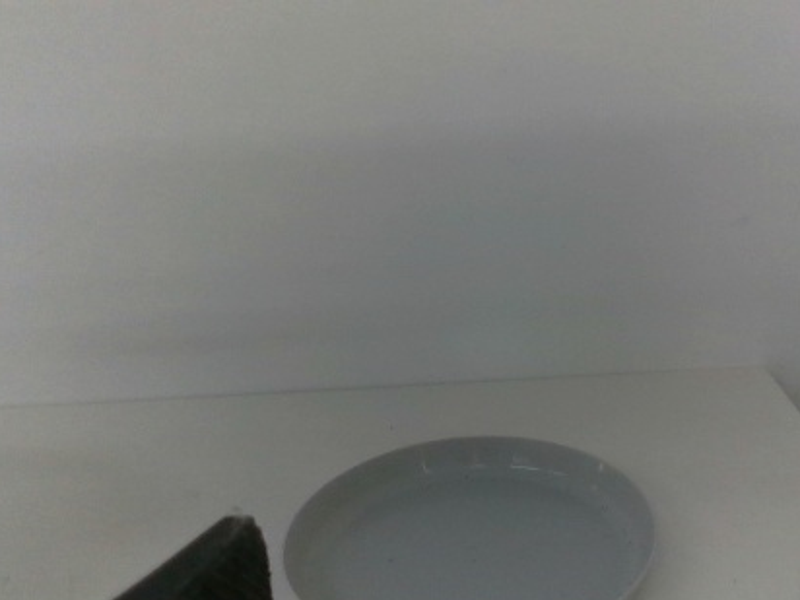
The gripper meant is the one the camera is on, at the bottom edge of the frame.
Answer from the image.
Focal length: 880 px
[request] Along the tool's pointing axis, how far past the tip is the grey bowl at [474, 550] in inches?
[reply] 11.5 inches
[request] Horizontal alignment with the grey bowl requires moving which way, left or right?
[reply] left
